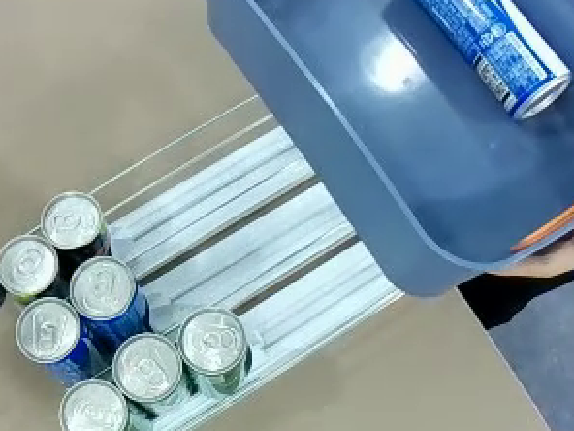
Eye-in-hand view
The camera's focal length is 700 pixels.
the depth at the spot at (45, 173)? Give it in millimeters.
around 711 millimeters

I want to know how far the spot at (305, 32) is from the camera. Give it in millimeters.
around 510 millimeters

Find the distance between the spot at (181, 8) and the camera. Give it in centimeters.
around 80.0 centimeters

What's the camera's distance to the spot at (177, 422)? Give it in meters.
around 0.610 meters

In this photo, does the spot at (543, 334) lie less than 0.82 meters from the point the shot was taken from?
no

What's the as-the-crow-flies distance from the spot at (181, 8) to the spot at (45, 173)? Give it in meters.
around 0.255 meters

